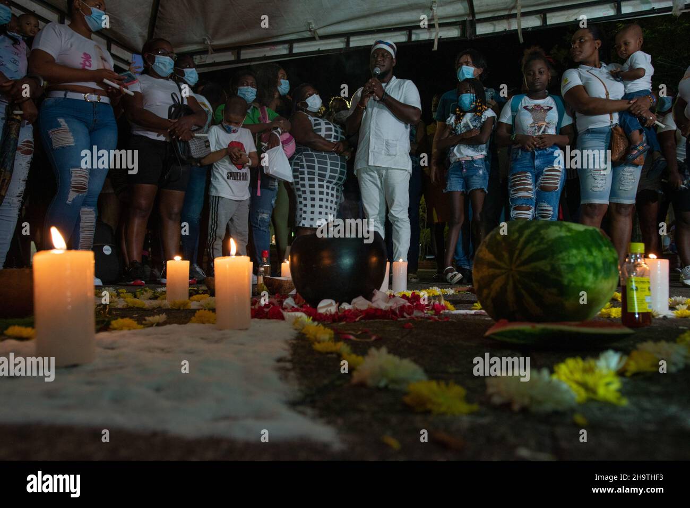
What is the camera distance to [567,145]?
181 inches

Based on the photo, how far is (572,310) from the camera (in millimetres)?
1866

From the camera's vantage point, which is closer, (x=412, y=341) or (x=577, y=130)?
(x=412, y=341)

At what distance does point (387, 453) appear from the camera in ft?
2.73

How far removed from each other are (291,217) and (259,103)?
1.54 metres

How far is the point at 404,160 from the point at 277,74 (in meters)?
2.62

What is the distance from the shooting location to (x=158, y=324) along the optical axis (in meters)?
2.24

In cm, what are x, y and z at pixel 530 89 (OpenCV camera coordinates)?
(188, -167, 476)

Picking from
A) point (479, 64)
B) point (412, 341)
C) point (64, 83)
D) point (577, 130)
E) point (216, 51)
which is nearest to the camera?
point (412, 341)

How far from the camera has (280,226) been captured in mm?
5828

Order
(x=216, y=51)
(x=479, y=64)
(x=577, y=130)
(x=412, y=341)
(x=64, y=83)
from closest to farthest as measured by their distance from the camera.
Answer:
(x=412, y=341), (x=64, y=83), (x=577, y=130), (x=479, y=64), (x=216, y=51)

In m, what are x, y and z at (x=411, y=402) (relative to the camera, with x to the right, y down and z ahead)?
(0.15, 0.33, 1.04)

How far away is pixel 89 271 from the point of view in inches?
55.8

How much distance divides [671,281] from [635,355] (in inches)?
209

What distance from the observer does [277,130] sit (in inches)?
218

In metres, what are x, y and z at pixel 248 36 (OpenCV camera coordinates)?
(-1.28, -2.86, 6.18)

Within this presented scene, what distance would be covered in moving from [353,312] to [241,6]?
4.84 m

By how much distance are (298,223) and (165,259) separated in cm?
148

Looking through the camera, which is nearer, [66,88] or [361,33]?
[66,88]

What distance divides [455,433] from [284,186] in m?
5.28

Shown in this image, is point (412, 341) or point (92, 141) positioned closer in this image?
point (412, 341)

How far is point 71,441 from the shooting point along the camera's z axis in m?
0.86

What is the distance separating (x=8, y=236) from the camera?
13.0 ft
